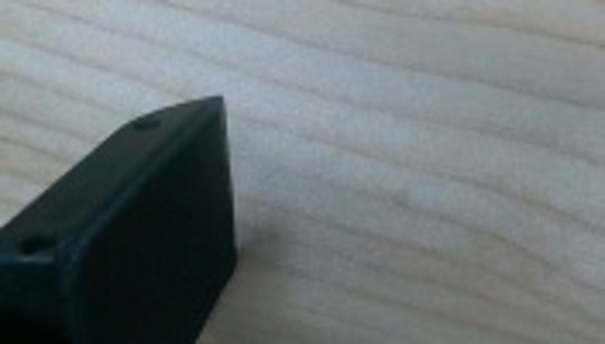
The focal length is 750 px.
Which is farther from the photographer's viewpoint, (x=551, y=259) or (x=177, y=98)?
(x=177, y=98)

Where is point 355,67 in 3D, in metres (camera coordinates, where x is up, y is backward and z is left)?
(0.016, -0.115, -0.008)

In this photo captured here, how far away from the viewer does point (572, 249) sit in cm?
9.8

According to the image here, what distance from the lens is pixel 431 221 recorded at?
0.338ft

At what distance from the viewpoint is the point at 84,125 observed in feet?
0.391

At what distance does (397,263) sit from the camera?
10.2cm

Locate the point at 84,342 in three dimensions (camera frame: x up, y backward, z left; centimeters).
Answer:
(-1.4, -6.6, 1.7)

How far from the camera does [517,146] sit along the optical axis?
105 millimetres

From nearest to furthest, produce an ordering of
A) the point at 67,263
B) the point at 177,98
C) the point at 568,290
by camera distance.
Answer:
the point at 67,263 → the point at 568,290 → the point at 177,98

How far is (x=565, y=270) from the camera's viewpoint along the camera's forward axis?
0.097 m

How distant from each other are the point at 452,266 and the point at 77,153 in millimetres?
58

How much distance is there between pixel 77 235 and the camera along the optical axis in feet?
0.216

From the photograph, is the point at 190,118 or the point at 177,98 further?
the point at 177,98

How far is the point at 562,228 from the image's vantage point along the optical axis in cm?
9.9

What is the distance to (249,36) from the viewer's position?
12.0 centimetres

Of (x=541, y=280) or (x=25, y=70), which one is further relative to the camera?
(x=25, y=70)

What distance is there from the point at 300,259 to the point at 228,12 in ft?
0.142

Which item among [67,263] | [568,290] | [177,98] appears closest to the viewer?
[67,263]

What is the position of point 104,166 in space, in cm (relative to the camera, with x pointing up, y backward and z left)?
(0.1, -7.6, 1.8)
